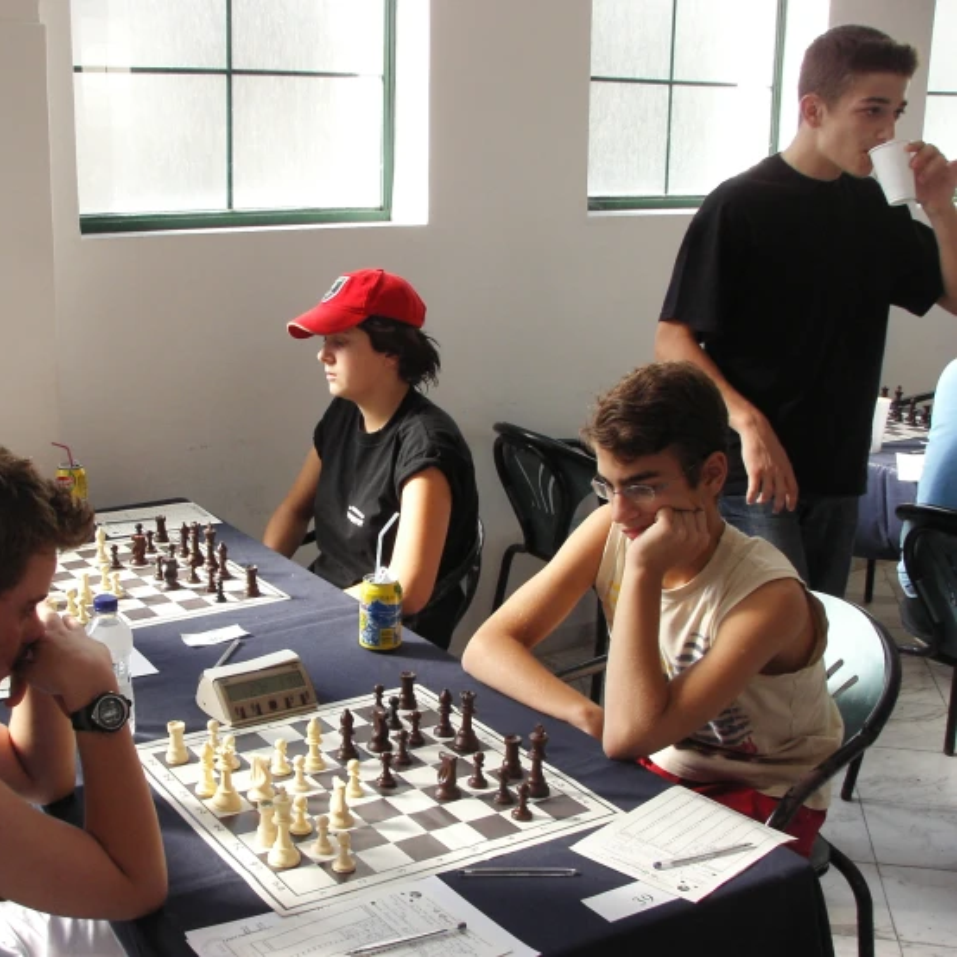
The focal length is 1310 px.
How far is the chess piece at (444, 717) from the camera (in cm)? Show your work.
Endpoints: (444, 689), (448, 739)
Actual size: about 7.7 cm
Size in pixels = sqrt((448 - 444)^2 + (739 - 689)^2) = 50 px
Distance from the camera = focal length * actual size / size in pixels = 1310 * 7.7 / 50 = 201.7 cm
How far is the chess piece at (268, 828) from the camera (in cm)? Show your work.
Endpoints: (268, 801), (265, 851)
Actual size: about 6.4 cm
Size in pixels = sqrt((268 - 265)^2 + (851 - 801)^2) = 50 px
Distance from the camera = focal length * actual size / size in pixels = 1310 * 6.4 / 50 = 167.7 cm
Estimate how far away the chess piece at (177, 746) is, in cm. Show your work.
Endpoints: (177, 720), (177, 766)
Actual size: about 6.7 cm
Size in pixels = 766 - 720 = 46 px
Distance from the camera = focal length * actual size / size in pixels = 1310 * 6.7 / 46 = 190.8 cm
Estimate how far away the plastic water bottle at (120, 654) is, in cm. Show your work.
Endpoints: (99, 593), (132, 732)
Actual size: about 22.9 cm
Size in pixels = sqrt((132 - 99)^2 + (732 - 593)^2) = 143 px
Distance from the camera = focal length * actual size / size in pixels = 1310 * 22.9 / 143 = 209.8 cm
